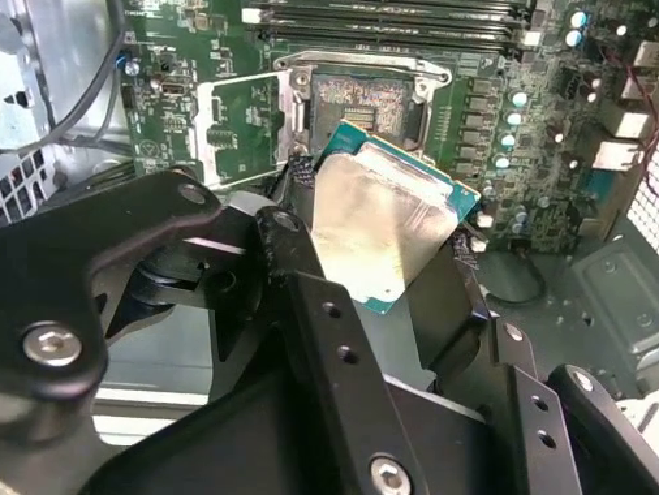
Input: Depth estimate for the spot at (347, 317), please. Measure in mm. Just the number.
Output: 87
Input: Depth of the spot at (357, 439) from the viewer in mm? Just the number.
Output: 64
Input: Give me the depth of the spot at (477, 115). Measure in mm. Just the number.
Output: 306
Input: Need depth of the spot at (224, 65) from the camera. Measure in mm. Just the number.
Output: 301
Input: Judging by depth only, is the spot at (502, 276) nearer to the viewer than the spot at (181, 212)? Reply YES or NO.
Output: NO.
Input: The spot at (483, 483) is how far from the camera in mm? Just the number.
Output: 76
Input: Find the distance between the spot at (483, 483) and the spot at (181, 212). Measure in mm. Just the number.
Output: 69
